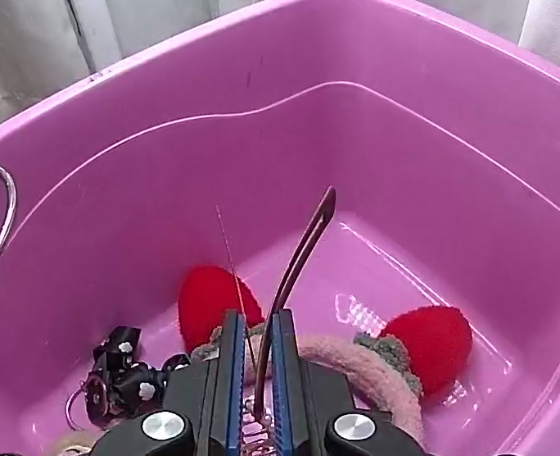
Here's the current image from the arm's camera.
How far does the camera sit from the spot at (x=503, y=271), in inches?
11
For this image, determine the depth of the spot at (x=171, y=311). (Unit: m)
0.36
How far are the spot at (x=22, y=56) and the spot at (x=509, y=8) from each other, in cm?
42
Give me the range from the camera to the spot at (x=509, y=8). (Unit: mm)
264
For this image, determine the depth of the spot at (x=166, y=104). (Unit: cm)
27
